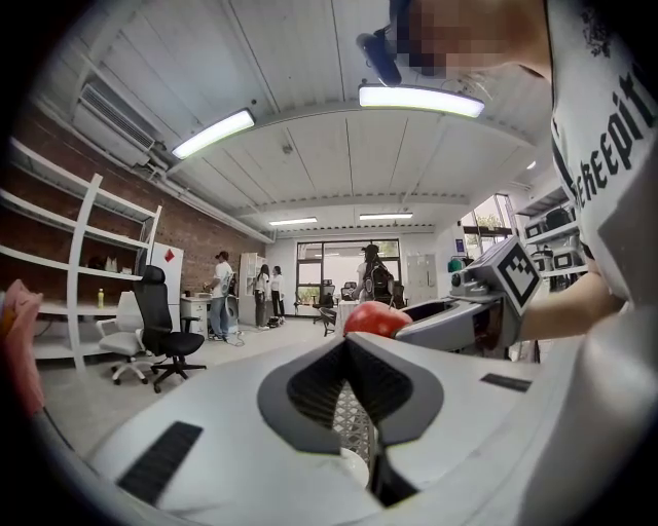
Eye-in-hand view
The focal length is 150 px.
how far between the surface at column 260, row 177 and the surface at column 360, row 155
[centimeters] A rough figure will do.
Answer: Approximately 164 centimeters.
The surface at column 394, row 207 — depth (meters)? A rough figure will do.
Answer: Approximately 3.33 meters.
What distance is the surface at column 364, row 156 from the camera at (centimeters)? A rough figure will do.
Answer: Approximately 193 centimeters.
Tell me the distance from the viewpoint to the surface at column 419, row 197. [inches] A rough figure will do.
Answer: Approximately 110 inches.
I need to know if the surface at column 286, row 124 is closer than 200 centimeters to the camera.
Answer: Yes.
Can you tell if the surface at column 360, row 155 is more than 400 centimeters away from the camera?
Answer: No.
